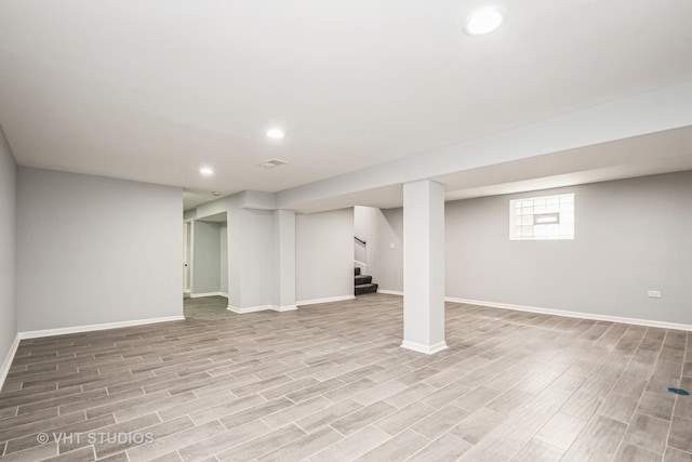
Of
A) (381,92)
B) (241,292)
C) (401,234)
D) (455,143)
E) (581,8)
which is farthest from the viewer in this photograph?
(401,234)

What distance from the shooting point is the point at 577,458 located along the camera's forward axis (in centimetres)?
211

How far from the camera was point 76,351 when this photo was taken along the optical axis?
171 inches

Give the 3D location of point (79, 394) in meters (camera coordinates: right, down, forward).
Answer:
(-2.47, 1.51, 3.07)

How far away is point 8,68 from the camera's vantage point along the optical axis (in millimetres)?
2211

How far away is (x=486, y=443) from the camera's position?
7.43 ft

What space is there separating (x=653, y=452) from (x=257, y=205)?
255 inches

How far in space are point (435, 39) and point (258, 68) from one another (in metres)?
1.15

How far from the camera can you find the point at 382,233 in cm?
984

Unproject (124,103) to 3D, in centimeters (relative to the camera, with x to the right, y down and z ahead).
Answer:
(-184, -106, 275)

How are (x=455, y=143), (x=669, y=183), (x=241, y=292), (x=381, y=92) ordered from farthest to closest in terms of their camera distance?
(x=241, y=292) → (x=669, y=183) → (x=455, y=143) → (x=381, y=92)

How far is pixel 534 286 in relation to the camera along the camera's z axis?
265 inches

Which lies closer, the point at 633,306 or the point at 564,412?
the point at 564,412

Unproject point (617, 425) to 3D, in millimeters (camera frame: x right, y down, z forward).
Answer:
(2040, 1460, 2484)

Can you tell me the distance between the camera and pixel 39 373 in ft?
11.7

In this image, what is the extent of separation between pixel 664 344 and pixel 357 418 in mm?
4544

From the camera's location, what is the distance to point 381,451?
2.17 metres

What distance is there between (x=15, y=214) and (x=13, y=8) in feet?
14.7

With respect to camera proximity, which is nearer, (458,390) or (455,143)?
(458,390)

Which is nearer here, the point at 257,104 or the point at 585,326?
the point at 257,104

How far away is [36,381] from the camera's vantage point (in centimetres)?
336

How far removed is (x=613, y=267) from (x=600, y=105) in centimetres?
430

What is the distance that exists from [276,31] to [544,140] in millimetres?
2608
